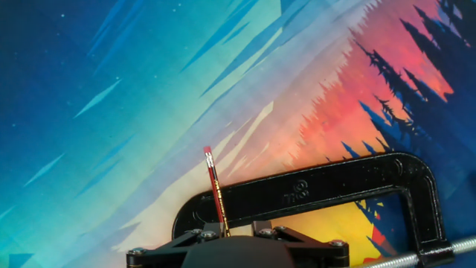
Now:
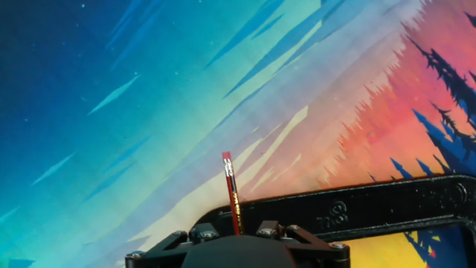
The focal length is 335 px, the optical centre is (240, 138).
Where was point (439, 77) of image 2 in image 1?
[380, 73]
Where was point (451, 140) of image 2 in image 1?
[389, 124]
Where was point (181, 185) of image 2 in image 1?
[166, 176]
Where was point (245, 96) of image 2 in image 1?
[218, 95]
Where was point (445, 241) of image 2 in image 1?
[387, 206]
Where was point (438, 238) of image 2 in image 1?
[382, 204]
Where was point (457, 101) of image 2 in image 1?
[394, 93]
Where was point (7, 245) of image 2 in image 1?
[5, 241]
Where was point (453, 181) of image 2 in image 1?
[392, 157]
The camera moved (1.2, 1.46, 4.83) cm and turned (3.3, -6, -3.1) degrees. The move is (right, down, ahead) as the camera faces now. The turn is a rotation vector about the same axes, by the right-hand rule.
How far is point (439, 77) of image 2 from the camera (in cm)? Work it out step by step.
Same point in image 1: (380, 73)
Lens distortion: small
With the camera's turn undone = (380, 73) rotated by (-3.3, 6, 3.1) degrees = (425, 99)
Disparity in y = 99 - 77 = 22 px
Pixels from centre = 99 - 138 = -39 px
Depth = (focal length * move down - pixels from centre * move ahead) / disparity = (335 * 1.46 - (-39) * 4.83) / 22 = (489.1 - (-188.37)) / 22 = 677.47 / 22 = 30.8 cm
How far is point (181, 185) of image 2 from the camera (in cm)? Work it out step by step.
Same point in image 1: (166, 176)
Lens distortion: small
With the camera's turn undone = (166, 176) rotated by (-3.3, 6, 3.1) degrees = (199, 192)
Disparity in x = 199 - 181 = 18 px
Pixels from centre = 199 - 240 = -41 px
Depth = (focal length * move right - pixels from centre * move ahead) / disparity = (335 * 1.2 - (-41) * 4.83) / 18 = (402 - (-198.03)) / 18 = 600.03 / 18 = 33.3 cm
